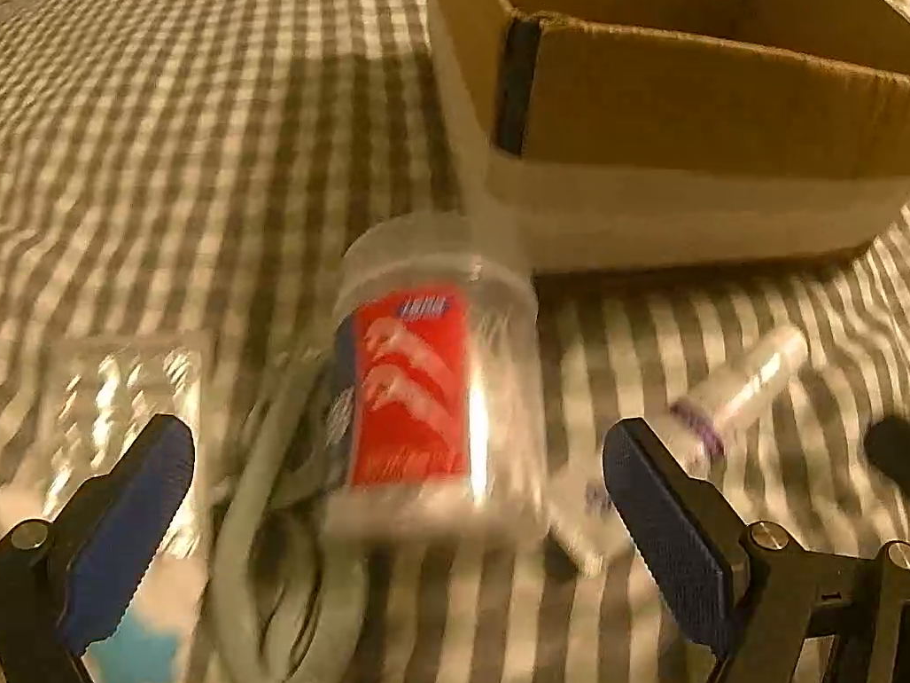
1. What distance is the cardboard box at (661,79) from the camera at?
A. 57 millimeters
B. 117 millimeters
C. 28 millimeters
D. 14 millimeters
B. 117 millimeters
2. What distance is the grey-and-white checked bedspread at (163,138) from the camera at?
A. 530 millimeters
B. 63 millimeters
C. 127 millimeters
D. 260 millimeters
D. 260 millimeters
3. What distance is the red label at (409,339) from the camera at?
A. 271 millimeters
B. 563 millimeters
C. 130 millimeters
C. 130 millimeters
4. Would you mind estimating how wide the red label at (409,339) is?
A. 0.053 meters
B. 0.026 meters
B. 0.026 meters
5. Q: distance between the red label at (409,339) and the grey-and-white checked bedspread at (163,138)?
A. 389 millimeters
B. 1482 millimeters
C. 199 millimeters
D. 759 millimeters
C. 199 millimeters
